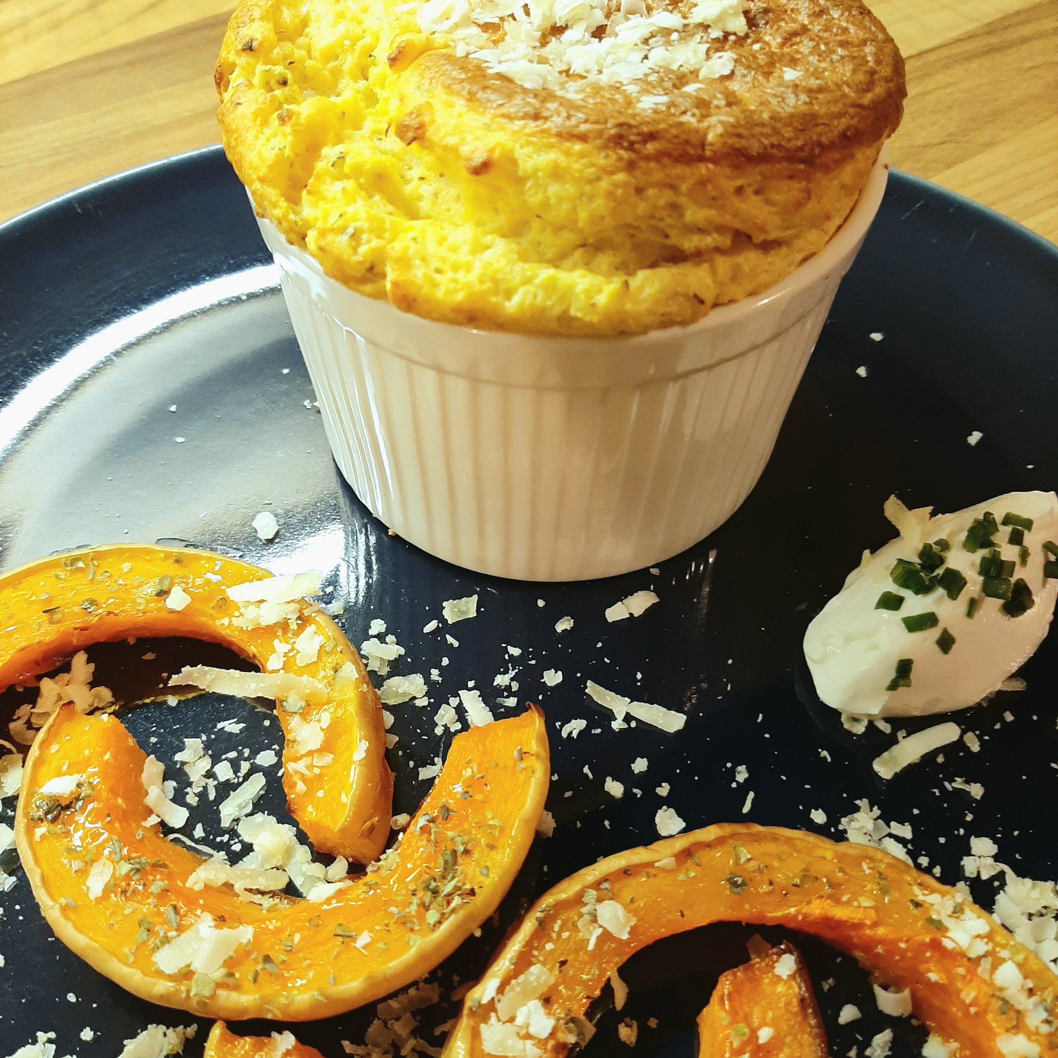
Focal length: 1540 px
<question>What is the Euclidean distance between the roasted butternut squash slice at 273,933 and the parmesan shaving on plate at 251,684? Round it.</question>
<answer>0.04 m</answer>
